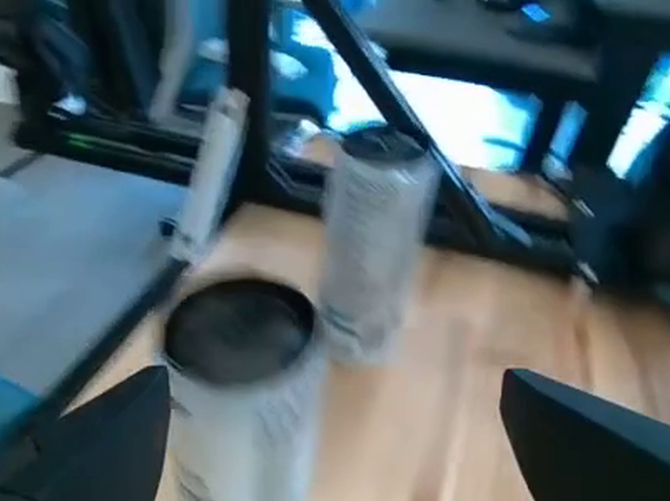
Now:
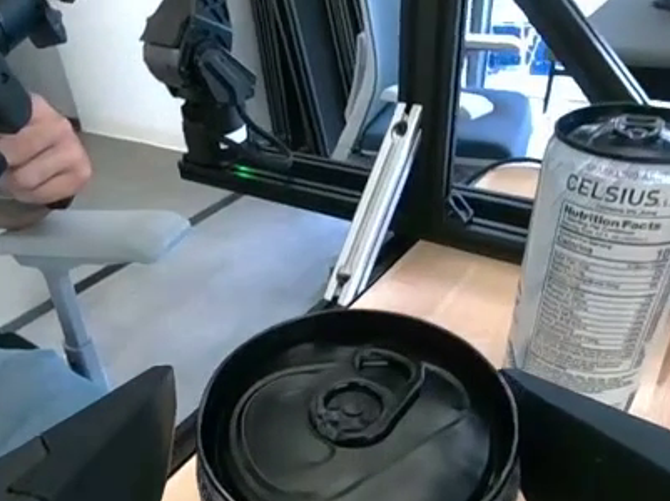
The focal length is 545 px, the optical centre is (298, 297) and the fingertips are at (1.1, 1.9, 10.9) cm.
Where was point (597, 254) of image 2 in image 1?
[367, 224]
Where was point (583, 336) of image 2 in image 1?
[364, 277]
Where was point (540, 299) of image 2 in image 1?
[337, 254]
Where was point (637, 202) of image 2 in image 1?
[387, 192]
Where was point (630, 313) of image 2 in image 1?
[389, 260]
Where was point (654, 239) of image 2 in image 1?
[398, 215]
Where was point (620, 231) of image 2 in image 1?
[379, 210]
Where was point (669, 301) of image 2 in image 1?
[415, 250]
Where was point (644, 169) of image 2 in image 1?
[389, 169]
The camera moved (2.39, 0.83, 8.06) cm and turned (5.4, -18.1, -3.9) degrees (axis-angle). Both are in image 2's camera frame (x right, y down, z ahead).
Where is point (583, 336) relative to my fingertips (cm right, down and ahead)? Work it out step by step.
In image 1: (364, 277)
Lens distortion: small, but there's too little parallax to triangulate reliably
Depth ≈ 21.3 cm
Right of the camera = (x - centre x) · depth / focal length = (583 - 298) · 21.3 / 545 = 11.1 cm
Down from the camera = (y - centre y) · depth / focal length = (336 - 297) · 21.3 / 545 = 1.5 cm
From the fingertips = (right, down, depth) - fingertips = (11.1, 1.5, 21.3) - (1.1, 1.9, 10.9) = (10.0, -0.4, 10.4) cm
Between the fingers? no
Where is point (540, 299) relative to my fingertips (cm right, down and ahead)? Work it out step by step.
In image 1: (337, 254)
Lens distortion: small, but there's too little parallax to triangulate reliably
Depth ≈ 22.0 cm
Right of the camera = (x - centre x) · depth / focal length = (540 - 298) · 22.0 / 545 = 9.8 cm
Down from the camera = (y - centre y) · depth / focal length = (299 - 297) · 22.0 / 545 = 0.1 cm
From the fingertips = (right, down, depth) - fingertips = (9.8, 0.1, 22.0) - (1.1, 1.9, 10.9) = (8.7, -1.8, 11.1) cm
Between the fingers? no
